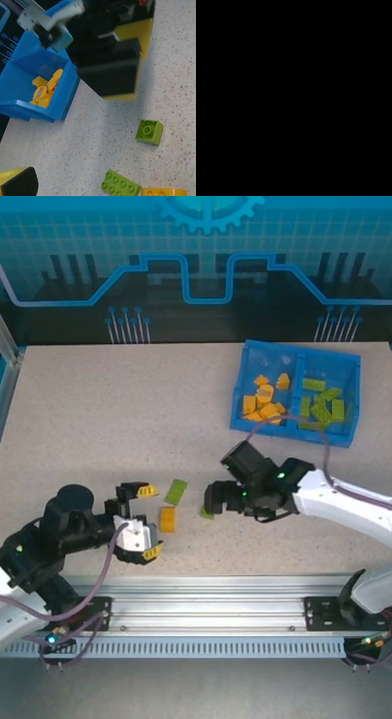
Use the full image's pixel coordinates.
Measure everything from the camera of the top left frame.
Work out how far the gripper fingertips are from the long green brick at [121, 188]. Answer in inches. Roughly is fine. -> About 8 inches
